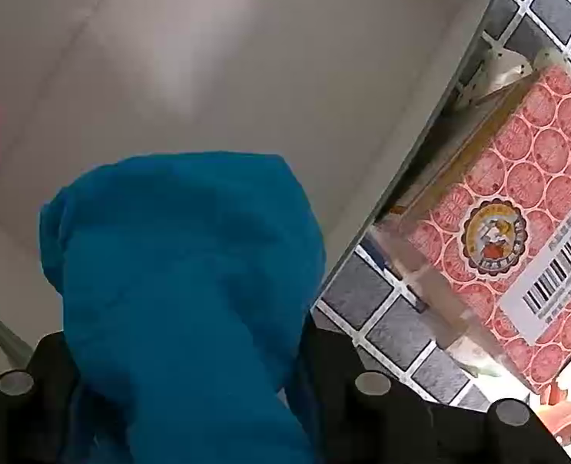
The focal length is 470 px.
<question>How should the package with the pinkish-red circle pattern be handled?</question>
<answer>Hold it gently by its sides so it doesn't get crushed.</answer>
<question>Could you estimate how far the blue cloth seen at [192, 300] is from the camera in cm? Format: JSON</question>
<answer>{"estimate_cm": 8.3}</answer>
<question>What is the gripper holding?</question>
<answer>A blue cloth</answer>
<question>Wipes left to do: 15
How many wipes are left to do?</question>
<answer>15 wipes</answer>
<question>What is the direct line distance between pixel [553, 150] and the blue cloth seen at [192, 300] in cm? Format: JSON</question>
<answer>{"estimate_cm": 11.2}</answer>
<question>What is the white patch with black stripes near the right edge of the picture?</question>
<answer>A barcode label</answer>
